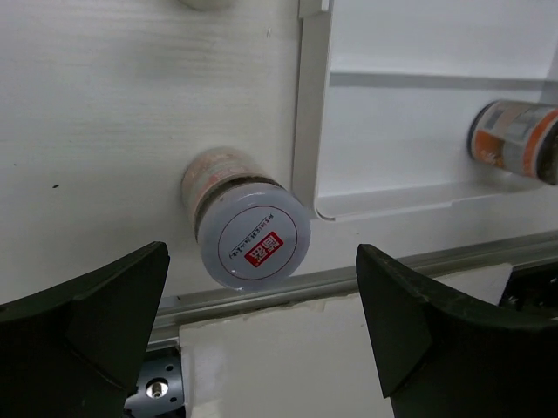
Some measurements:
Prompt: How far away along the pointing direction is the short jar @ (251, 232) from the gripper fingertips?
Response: Around 0.9 in.

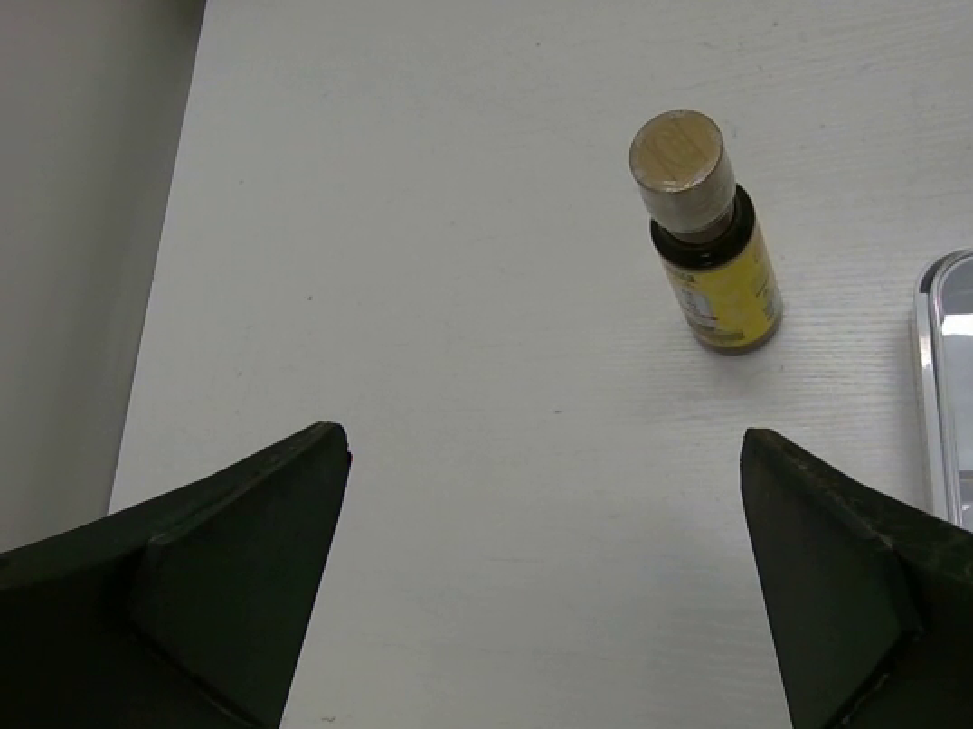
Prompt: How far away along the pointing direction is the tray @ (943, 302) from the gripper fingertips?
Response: Around 4.9 in.

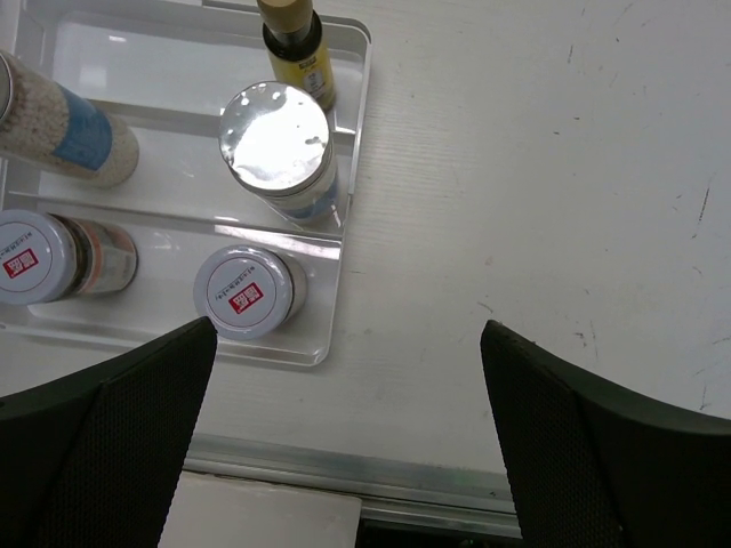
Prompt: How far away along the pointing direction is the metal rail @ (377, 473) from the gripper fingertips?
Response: Around 1.3 in.

